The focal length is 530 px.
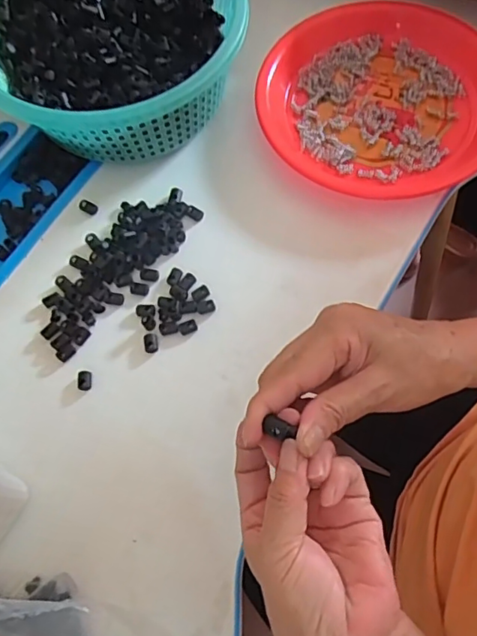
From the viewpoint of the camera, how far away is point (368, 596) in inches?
9.36

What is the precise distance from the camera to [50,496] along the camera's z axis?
1.348 ft

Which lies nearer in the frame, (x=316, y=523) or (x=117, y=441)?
(x=316, y=523)

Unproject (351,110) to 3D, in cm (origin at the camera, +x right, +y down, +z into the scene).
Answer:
(11.0, -19.8, 51.2)

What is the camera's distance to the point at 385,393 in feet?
0.87

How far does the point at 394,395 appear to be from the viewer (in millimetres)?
268

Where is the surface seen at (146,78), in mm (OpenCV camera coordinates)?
(-82, -217, 506)

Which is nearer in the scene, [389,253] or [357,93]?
[389,253]

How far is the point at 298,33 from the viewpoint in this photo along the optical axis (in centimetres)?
53.3

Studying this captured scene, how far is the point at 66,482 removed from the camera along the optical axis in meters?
0.41

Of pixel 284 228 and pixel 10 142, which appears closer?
pixel 284 228

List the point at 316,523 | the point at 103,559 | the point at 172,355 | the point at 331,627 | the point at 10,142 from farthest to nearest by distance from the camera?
the point at 10,142 > the point at 172,355 > the point at 103,559 > the point at 316,523 > the point at 331,627

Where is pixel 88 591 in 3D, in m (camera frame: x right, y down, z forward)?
(-0.106, 0.195, 0.374)

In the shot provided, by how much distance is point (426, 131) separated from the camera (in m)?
0.49

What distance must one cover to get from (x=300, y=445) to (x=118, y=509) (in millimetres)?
207

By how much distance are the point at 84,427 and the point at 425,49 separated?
481mm

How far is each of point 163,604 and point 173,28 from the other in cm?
51.9

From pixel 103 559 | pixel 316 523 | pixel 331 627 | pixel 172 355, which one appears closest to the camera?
pixel 331 627

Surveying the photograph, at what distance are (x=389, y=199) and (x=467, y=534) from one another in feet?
0.89

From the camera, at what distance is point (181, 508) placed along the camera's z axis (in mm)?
393

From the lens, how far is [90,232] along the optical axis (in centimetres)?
50.0

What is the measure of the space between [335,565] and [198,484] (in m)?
0.16

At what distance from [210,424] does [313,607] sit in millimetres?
197
